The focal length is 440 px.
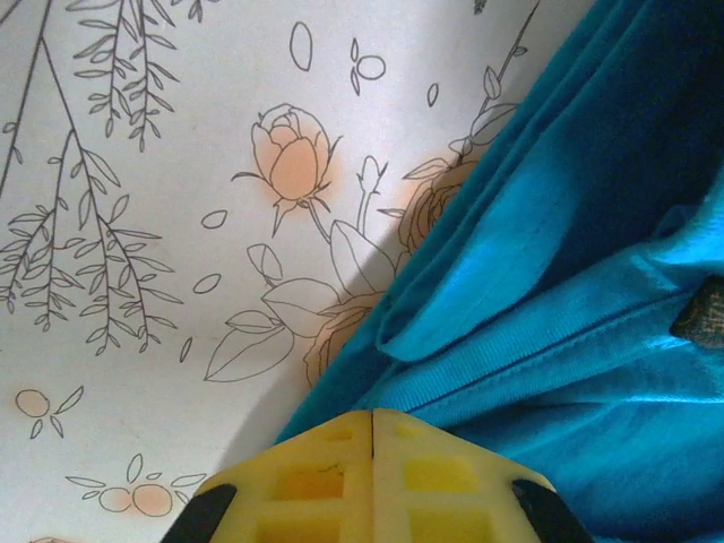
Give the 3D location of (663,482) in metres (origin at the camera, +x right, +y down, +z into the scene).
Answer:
(0.076, 0.053, 0.111)

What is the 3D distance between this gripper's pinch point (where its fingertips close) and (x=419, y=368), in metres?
0.02

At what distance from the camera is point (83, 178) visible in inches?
3.58

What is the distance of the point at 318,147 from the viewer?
0.09 m

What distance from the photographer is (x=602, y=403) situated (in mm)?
98

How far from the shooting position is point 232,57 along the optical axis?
8.4cm

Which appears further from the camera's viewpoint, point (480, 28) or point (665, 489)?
point (665, 489)

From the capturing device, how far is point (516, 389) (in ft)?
0.33

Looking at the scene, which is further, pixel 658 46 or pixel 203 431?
pixel 203 431

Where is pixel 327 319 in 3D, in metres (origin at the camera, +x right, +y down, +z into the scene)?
(-0.009, 0.011, 0.107)

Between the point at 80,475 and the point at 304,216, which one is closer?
the point at 304,216

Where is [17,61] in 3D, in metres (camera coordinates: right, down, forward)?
(-0.065, -0.040, 0.082)

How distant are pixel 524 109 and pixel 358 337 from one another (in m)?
0.06

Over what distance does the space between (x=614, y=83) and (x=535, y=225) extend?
30mm

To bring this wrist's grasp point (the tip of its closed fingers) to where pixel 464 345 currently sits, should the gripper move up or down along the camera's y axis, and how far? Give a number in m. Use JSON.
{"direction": "up", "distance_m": 0.018}

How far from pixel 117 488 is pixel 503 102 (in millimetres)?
141

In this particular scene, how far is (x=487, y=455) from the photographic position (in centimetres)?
7.0

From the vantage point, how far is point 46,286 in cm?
9.9

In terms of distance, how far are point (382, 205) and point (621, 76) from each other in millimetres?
52

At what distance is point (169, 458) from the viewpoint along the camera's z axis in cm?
12.0

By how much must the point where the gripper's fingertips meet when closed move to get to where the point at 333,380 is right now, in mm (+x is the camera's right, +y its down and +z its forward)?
(-10, -8, 13)

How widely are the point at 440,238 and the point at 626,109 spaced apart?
4.3 centimetres

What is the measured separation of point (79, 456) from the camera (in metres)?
0.12

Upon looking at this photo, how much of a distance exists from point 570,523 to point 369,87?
8.0 cm

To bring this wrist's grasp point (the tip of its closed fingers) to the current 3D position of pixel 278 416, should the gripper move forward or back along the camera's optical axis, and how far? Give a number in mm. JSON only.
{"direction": "forward", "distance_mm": 23}
